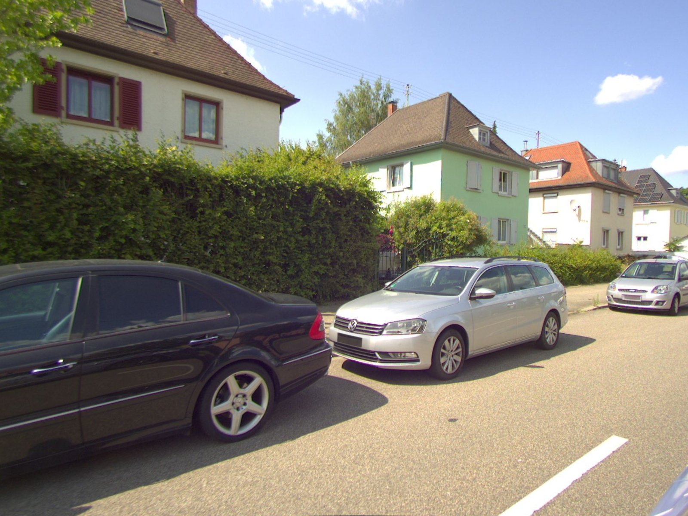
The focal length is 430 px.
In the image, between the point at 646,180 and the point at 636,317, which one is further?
the point at 646,180

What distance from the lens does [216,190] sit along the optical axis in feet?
30.7

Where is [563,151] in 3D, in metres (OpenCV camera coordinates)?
(20.38, -9.49, 38.80)

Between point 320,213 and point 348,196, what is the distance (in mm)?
1110

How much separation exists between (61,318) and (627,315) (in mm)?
12083

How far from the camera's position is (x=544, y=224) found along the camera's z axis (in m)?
36.9

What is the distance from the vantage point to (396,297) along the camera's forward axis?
5.67 meters

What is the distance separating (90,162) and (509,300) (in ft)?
24.6

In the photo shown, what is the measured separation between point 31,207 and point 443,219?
1147cm

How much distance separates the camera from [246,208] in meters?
9.60

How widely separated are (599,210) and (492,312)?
34484 mm

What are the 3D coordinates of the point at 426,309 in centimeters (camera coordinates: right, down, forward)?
(101, 60, 517)

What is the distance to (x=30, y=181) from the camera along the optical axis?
7.42 metres

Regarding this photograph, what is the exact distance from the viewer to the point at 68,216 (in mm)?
7550

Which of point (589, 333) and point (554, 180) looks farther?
point (554, 180)

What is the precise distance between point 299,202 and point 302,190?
0.98 ft

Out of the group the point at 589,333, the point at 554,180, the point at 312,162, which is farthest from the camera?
the point at 554,180

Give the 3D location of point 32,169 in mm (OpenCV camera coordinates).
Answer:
(-5444, -1487, 7658)

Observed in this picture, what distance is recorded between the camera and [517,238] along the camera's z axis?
26.9 m

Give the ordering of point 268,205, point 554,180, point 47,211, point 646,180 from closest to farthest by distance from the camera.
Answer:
point 47,211
point 268,205
point 554,180
point 646,180

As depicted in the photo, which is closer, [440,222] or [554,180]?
[440,222]

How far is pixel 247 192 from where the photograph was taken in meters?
9.85

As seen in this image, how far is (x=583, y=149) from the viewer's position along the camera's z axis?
37.0 m
